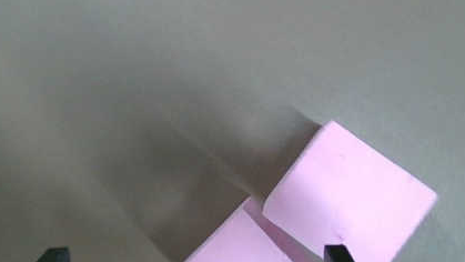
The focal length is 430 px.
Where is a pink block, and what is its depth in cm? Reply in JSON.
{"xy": [343, 194], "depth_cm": 21.5}
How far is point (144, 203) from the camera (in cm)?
28.3
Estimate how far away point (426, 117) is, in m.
0.266
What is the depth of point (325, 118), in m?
0.274
